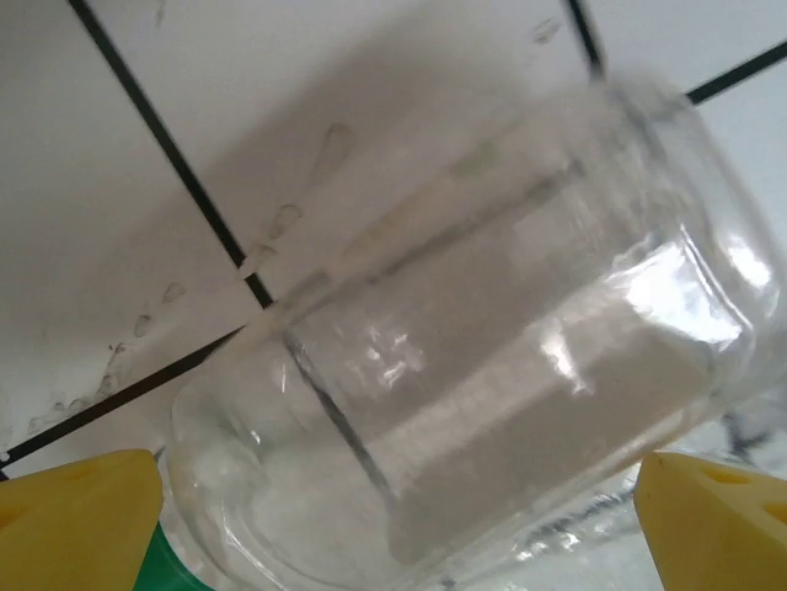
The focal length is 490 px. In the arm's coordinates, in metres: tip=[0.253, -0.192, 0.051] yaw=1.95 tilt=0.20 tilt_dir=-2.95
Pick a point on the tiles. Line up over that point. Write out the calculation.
Tiles: at (369, 99)
Going straight down, the gripper lands at: (391, 382)
Offset right in the picture ≈ -0.004 m
Offset up in the picture ≈ 0.074 m
Picture right, in the arm's axes = (cos(yaw), sin(yaw)) = (cos(1.95), sin(1.95)) = (-0.370, 0.929)
Picture up, in the arm's axes = (-sin(yaw), cos(yaw)) = (-0.929, -0.370)
Move = offset right × picture right + offset up × picture up = -0.004 × (-0.370, 0.929) + 0.074 × (-0.929, -0.370) = (-0.067, -0.031) m
Target = tip + move = (0.253, -0.192) + (-0.067, -0.031) = (0.186, -0.223) m
Length of the move = √((-0.067)² + (-0.031)²) = 0.074 m
Lined up before the move (within 0.02 m)? 0.074 ≥ 0.02, so no
